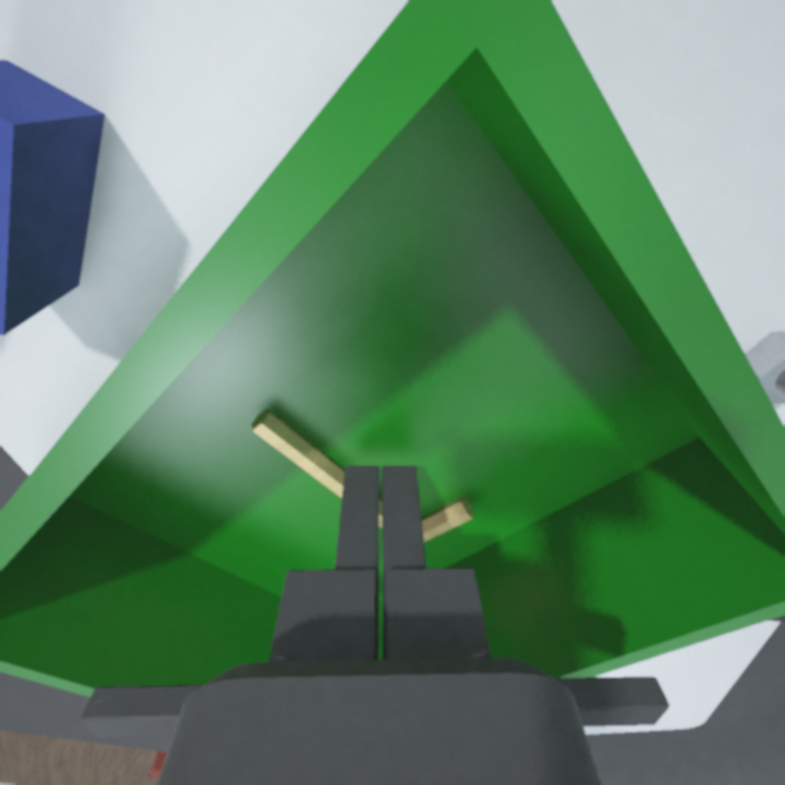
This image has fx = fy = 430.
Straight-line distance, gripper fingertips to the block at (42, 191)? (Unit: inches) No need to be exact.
~4 in

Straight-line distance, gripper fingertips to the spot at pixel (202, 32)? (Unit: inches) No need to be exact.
~5 in

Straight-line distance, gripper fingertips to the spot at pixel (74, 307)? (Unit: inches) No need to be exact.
~4 in

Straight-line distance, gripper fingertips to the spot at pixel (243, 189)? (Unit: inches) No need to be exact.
~4 in

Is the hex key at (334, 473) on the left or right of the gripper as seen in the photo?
left

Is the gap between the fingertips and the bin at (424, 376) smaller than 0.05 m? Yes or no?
yes

